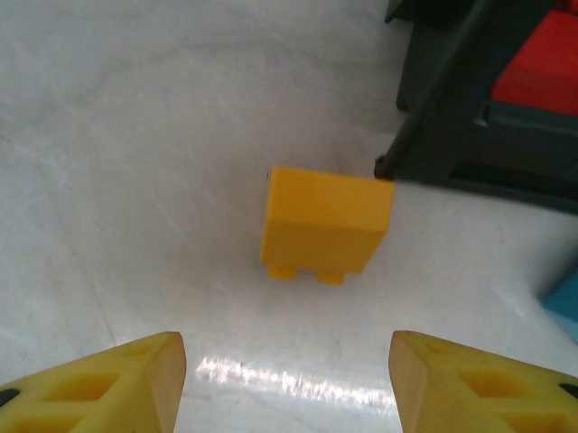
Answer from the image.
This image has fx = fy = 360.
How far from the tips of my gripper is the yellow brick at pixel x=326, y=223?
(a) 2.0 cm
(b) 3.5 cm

b

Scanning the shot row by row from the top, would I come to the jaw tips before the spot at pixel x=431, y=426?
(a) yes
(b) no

a

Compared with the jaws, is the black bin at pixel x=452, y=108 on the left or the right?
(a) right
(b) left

a

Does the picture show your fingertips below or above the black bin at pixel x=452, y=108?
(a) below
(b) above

a

